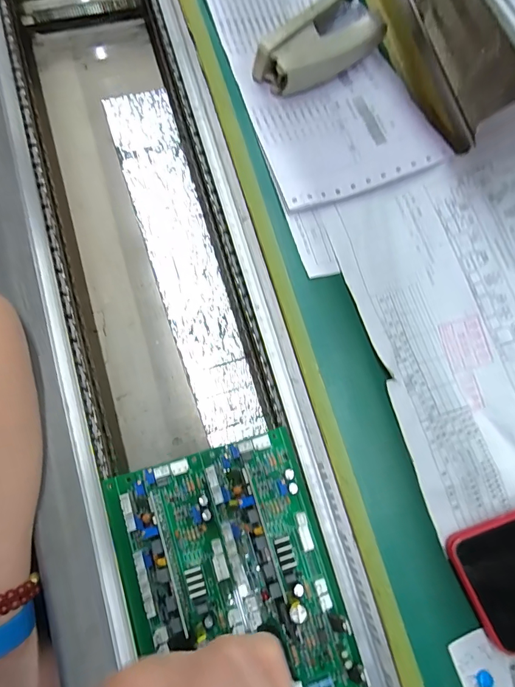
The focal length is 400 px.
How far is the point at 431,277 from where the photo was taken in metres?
0.318

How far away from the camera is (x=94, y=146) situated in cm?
44.8

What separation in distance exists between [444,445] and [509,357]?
0.079 m

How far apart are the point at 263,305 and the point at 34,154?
22.6 centimetres

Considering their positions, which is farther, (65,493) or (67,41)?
(67,41)

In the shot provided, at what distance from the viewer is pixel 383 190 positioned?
0.332m

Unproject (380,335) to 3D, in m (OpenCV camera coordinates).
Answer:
(0.091, -0.005, 0.302)

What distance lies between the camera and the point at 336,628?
24.3 centimetres

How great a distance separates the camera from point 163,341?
1.290 feet

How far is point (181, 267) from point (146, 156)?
135 mm

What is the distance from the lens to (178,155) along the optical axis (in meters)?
0.448

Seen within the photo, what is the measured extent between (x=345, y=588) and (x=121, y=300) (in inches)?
12.75

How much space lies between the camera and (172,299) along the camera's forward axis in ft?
1.324

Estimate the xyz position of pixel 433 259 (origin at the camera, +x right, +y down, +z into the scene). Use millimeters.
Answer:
(135, -63, 321)

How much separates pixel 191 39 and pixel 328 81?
123 mm

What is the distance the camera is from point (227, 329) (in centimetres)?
40.1

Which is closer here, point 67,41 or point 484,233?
point 484,233

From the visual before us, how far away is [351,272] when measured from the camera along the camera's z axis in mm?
317

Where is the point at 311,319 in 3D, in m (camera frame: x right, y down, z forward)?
(0.039, -0.016, 0.298)

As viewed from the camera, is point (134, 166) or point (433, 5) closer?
point (134, 166)

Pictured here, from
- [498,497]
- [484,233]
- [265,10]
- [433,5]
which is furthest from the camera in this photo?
[433,5]

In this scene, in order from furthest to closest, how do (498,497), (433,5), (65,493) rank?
(433,5), (498,497), (65,493)

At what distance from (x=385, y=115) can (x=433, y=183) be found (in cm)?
7.4
